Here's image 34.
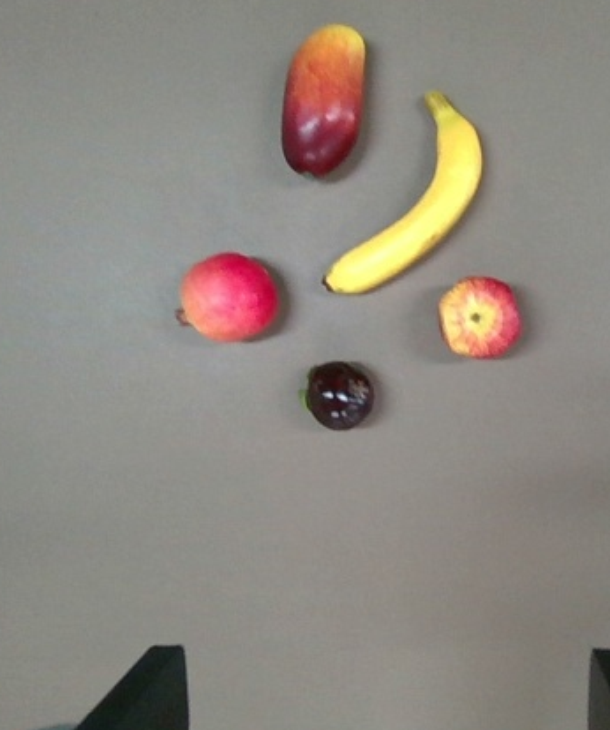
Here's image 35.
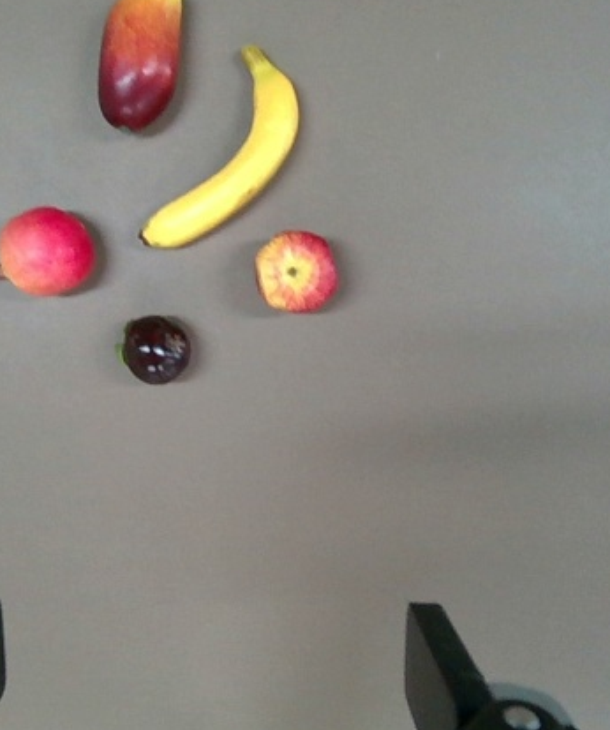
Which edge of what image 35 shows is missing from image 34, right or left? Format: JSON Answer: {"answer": "right"}
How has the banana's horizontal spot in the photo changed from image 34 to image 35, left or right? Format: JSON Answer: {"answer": "left"}
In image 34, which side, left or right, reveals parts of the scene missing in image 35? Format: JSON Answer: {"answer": "left"}
